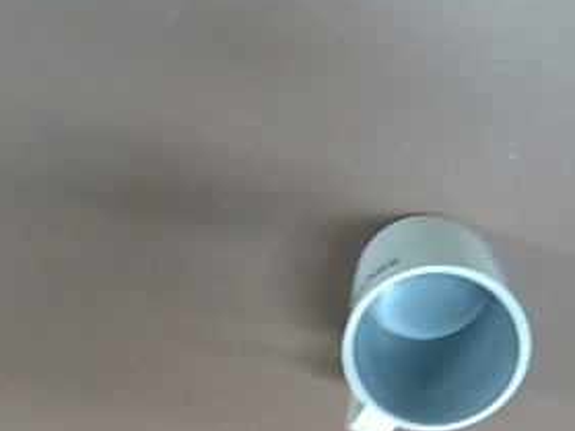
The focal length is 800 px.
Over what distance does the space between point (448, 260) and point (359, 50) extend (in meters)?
0.125

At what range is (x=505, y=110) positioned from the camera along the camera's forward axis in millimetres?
421

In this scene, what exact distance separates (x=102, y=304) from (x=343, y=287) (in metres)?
0.147

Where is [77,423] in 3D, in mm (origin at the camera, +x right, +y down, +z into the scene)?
(-137, 136, 507)

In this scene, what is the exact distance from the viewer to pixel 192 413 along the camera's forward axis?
49.4 centimetres

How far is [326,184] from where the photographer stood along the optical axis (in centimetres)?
44.4

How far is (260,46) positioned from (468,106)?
113 millimetres

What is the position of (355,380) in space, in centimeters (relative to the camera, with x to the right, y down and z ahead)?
(3.2, 7.8, 37.5)

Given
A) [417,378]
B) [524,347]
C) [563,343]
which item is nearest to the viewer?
[524,347]

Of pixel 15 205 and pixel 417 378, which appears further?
pixel 15 205

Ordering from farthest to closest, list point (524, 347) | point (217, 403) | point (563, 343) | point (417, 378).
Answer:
point (217, 403), point (563, 343), point (417, 378), point (524, 347)

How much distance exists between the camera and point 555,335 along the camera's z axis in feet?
1.482

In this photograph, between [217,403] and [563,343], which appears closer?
[563,343]

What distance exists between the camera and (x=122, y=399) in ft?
1.631

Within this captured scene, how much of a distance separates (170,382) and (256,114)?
0.176 m

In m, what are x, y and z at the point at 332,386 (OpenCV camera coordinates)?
(0.027, 0.104, 0.477)

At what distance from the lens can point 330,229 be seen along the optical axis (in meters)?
0.451

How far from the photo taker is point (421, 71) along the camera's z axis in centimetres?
42.1

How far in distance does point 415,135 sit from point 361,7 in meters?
0.072

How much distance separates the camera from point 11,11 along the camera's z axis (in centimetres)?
43.8

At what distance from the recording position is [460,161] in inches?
16.99

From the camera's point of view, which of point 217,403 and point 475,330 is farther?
point 217,403

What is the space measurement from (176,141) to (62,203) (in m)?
0.079
